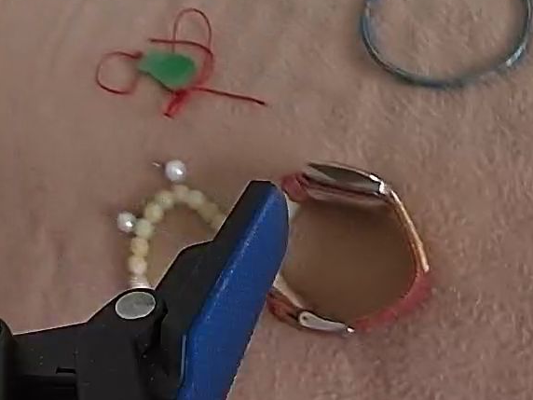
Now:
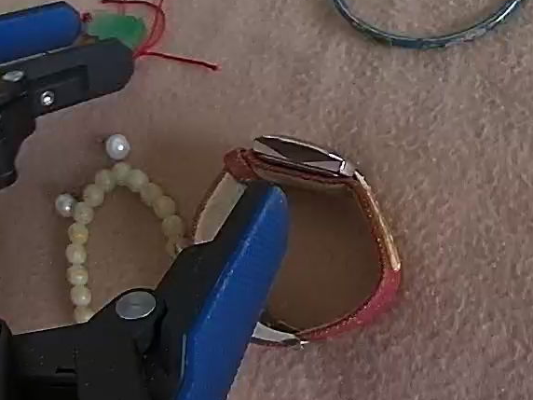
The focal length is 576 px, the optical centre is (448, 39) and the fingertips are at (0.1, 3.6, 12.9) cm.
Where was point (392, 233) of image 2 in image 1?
[422, 240]
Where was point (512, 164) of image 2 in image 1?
[519, 184]
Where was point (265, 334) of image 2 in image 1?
[320, 325]
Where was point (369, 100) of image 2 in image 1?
[399, 131]
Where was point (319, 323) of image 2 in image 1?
[359, 315]
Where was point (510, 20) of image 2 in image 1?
[516, 64]
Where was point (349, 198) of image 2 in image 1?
[386, 212]
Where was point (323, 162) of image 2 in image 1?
[365, 183]
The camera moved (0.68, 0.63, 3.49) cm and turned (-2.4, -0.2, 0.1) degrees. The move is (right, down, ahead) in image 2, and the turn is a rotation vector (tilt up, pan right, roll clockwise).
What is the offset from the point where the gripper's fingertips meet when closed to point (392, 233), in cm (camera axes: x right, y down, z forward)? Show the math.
Match in image 1: (422, 240)
Lens distortion: small
Corrected for the turn = (422, 240) rotated by (2.4, 0.2, -0.1) degrees = (425, 213)
Shift in x = 425 - 392 = 33 px
Pixels from centre = 425 - 448 = -23 px
Depth = (focal length × move right - pixels from centre × move ahead) / shift = (576 × 0.68 - (-23) × 3.49) / 33 = (391.68 - (-80.27)) / 33 = 471.95 / 33 = 14.3 cm
Right of the camera ≈ -1.4 cm
Down from the camera ≈ 5.0 cm
From the fingertips = (right, down, depth) - fingertips = (-1.4, 5.0, 14.3) - (0.1, 3.6, 12.9) = (-1.5, 1.4, 1.4) cm
Between the fingers? maybe
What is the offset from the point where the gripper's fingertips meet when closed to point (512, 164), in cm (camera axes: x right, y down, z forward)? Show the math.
Match in image 1: (519, 184)
Lens distortion: small
Corrected for the turn = (519, 184) rotated by (2.4, 0.2, -0.1) degrees = (521, 159)
Shift in x = 521 - 512 = 9 px, too small to triangulate
Depth ≈ 15.8 cm
Right of the camera = (x - centre x) × depth / focal length = (512 - 448) × 15.8 / 576 = 1.8 cm
Down from the camera = (y - centre y) × depth / focal length = (164 - 39) × 15.8 / 576 = 3.4 cm
From the fingertips = (right, down, depth) - fingertips = (1.8, 3.4, 15.8) - (0.1, 3.6, 12.9) = (1.7, -0.2, 2.9) cm
Between the fingers? no
